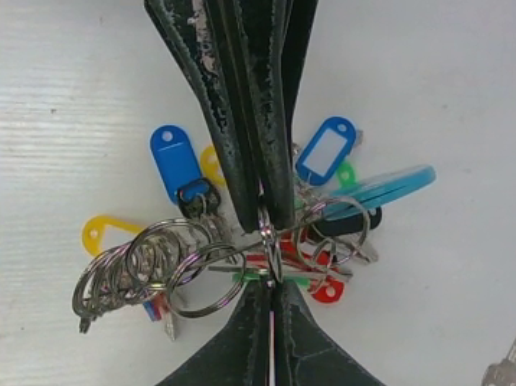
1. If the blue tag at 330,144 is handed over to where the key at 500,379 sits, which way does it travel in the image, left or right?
right
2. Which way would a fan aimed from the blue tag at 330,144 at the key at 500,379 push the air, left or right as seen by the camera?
right
